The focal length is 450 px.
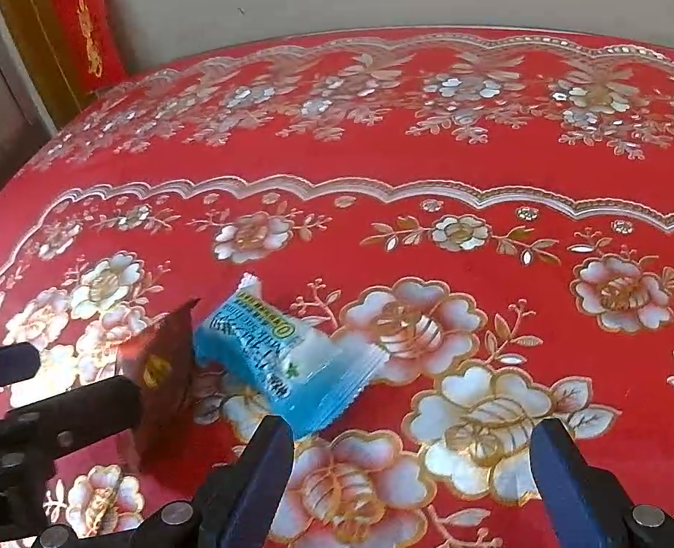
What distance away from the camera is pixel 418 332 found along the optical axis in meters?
0.186

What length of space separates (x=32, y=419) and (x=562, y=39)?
1.656 ft

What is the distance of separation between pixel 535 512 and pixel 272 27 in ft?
1.999

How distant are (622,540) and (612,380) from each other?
0.345ft

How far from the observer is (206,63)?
548mm

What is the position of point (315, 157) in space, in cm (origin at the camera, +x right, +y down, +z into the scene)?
(-1.6, -7.9, 30.1)

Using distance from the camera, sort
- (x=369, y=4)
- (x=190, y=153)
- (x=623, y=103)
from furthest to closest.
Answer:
(x=369, y=4) > (x=190, y=153) > (x=623, y=103)

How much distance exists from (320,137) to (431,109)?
82 mm

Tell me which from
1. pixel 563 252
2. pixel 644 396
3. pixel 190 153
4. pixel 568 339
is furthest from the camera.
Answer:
pixel 190 153

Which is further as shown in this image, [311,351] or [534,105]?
[534,105]

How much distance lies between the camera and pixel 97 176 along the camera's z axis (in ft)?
1.286

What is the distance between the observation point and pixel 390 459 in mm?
151

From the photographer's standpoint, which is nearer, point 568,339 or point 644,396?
point 644,396

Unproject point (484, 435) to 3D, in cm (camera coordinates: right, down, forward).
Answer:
(5.2, 5.8, 14.7)

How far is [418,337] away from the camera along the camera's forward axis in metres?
0.184

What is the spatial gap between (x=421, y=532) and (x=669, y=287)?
0.153 meters

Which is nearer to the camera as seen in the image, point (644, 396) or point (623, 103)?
point (644, 396)

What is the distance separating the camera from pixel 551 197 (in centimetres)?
22.1

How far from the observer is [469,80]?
13.29 inches

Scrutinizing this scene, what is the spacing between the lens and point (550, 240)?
0.201m

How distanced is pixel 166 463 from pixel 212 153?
0.815ft

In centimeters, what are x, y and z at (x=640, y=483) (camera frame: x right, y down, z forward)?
(10.3, 7.1, 11.6)

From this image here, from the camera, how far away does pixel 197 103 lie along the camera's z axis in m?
0.443
